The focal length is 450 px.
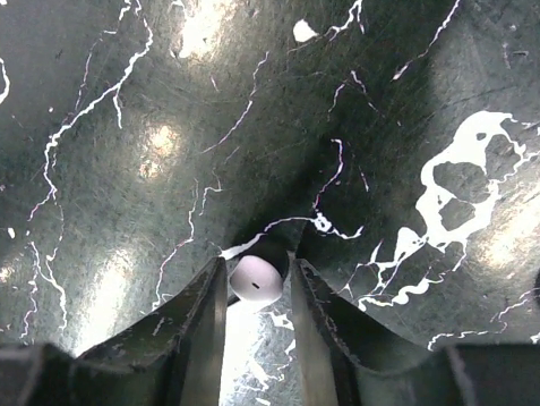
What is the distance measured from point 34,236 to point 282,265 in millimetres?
98

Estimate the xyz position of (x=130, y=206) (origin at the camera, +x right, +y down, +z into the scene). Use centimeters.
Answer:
(-4.9, 0.1, 15.4)

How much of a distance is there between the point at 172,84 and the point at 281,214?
0.053 meters

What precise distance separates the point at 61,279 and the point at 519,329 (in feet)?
0.552

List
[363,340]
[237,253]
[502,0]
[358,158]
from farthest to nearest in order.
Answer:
[237,253], [358,158], [502,0], [363,340]

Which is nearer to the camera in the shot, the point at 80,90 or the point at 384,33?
the point at 384,33

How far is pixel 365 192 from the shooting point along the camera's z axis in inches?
5.37

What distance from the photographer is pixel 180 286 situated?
16.5 cm

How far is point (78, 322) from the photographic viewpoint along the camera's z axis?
18.3 cm

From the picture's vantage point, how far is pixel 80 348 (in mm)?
189

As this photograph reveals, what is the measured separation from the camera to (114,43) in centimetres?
13.2

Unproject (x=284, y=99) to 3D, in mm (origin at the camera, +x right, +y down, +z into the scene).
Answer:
(4, -30, 130)

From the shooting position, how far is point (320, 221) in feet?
0.470

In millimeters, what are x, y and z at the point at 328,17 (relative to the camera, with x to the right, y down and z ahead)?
(16, -49, 119)

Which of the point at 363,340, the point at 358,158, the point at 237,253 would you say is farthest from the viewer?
the point at 237,253

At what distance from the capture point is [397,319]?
153 mm

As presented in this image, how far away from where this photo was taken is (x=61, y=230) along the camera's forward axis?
16.5 cm

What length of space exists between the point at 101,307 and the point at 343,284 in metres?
0.098

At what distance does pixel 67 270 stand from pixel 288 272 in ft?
0.289

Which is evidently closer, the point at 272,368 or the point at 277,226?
the point at 277,226

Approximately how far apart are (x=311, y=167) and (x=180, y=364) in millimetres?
80

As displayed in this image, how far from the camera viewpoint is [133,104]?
139 millimetres

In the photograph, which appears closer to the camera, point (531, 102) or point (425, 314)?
point (531, 102)
